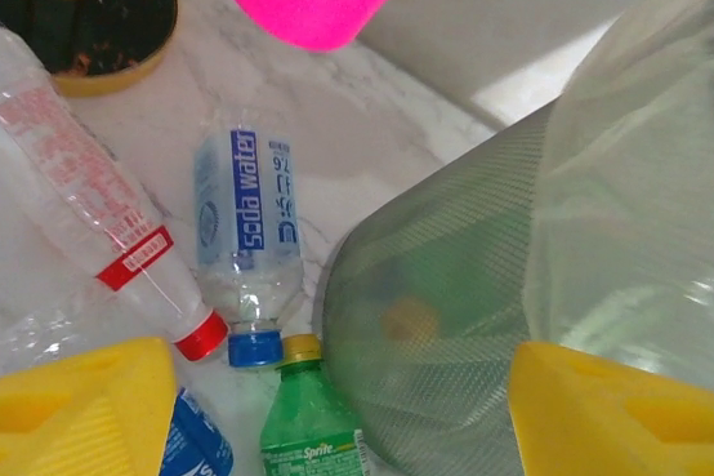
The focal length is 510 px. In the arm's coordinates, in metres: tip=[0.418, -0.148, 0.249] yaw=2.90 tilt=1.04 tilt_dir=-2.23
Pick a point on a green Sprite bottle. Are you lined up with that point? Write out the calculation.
Green Sprite bottle: at (313, 443)
Where the gripper would land if lowered straight down: (104, 395)
Error right in the image ~ 0.103 m
Error up in the image ~ -0.023 m
Image right, in the arm's axes = (cos(yaw), sin(yaw)) = (cos(2.90), sin(2.90)) = (-0.971, 0.239)
Image up, in the arm's axes = (-sin(yaw), cos(yaw)) = (-0.239, -0.971)
Move = error right * image right + error up * image up = 0.103 * (-0.971, 0.239) + (-0.023) * (-0.239, -0.971) = (-0.095, 0.047) m
Goal = tip + move = (0.418, -0.148) + (-0.095, 0.047) = (0.323, -0.101) m
Distance to move = sqrt((-0.095)**2 + 0.047**2) = 0.106 m
Lined up (within 0.02 m)? 0.106 >= 0.02, so no
